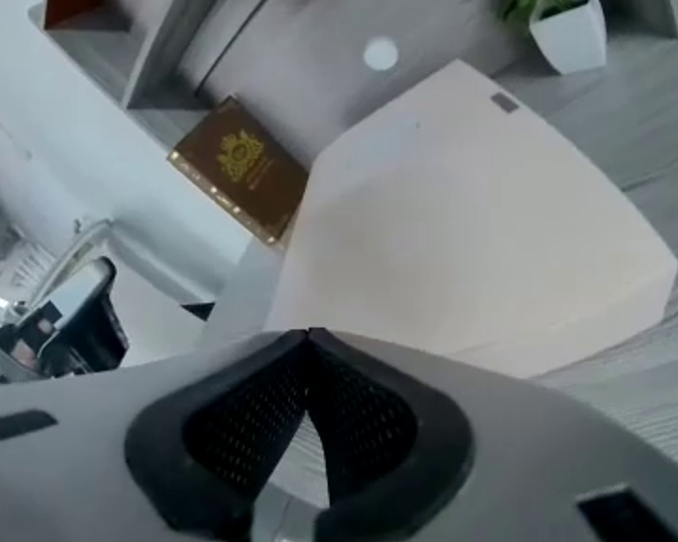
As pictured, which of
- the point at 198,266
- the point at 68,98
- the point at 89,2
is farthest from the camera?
the point at 198,266

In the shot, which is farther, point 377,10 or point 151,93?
point 151,93

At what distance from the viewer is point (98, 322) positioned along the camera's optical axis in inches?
8.69

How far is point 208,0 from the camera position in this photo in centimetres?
23.3

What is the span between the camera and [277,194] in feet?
1.555

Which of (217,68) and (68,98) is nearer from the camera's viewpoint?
(217,68)

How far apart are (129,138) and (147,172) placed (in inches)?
4.84

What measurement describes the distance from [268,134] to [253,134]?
31 mm

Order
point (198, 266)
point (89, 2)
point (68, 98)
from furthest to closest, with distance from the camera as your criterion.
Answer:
point (198, 266) > point (68, 98) > point (89, 2)

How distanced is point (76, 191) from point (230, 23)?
120.4cm

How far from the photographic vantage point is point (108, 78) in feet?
0.968

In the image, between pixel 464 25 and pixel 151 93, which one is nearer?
pixel 464 25

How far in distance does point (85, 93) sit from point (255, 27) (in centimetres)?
57.7

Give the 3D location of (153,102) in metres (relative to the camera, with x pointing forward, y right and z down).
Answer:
(0.354, -0.309, -0.265)

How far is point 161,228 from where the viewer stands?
0.962 metres

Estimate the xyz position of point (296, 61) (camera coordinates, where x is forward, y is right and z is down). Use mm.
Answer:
(335, -57, -302)

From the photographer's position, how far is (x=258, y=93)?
391 millimetres

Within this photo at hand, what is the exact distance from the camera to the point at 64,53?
9.33 inches

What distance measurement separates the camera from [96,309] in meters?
0.214

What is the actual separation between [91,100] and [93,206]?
699mm

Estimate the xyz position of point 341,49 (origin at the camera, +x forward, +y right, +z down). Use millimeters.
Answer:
(313, 11, -298)

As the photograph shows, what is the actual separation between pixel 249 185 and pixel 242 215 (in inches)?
2.04

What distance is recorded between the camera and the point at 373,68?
332 mm
